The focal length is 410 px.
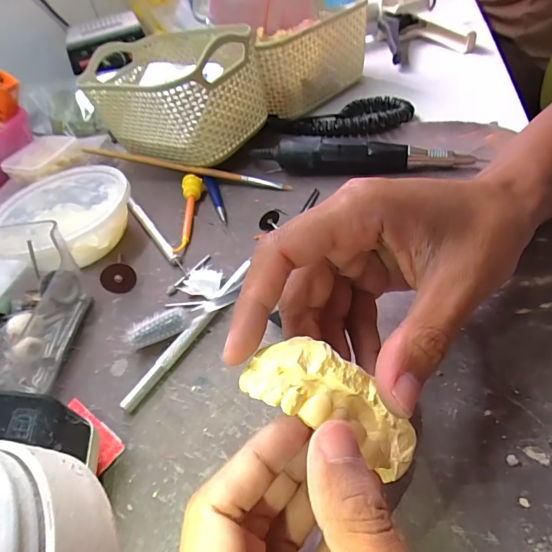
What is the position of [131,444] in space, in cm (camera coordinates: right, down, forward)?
(-7.3, 8.5, 21.3)

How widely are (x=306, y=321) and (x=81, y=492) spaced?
105mm

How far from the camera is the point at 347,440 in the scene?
12.9cm

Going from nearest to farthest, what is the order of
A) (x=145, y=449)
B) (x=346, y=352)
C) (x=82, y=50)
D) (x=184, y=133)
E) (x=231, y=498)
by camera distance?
(x=231, y=498) < (x=346, y=352) < (x=145, y=449) < (x=184, y=133) < (x=82, y=50)

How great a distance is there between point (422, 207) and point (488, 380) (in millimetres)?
100

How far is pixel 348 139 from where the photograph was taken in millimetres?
385

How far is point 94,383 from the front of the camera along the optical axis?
0.244m

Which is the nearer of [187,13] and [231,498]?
[231,498]

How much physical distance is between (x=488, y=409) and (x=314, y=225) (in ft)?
0.405

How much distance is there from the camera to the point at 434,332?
146 mm

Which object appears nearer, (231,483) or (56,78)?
(231,483)

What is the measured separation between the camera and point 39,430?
16.6cm

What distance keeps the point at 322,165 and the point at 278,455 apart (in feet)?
0.841

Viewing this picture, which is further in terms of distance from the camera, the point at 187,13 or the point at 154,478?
the point at 187,13

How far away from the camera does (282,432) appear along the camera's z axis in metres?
0.139

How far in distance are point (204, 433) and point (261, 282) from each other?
0.102 metres

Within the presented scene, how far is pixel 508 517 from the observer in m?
0.164

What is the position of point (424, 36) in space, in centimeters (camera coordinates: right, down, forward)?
(19.7, -31.7, 53.0)

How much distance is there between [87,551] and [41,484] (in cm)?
1.4

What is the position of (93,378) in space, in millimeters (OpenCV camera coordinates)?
(-107, 60, 247)

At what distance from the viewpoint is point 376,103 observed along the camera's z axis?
415 mm

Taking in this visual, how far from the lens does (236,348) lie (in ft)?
0.487

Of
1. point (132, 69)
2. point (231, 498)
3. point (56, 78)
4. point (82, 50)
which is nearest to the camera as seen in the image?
point (231, 498)
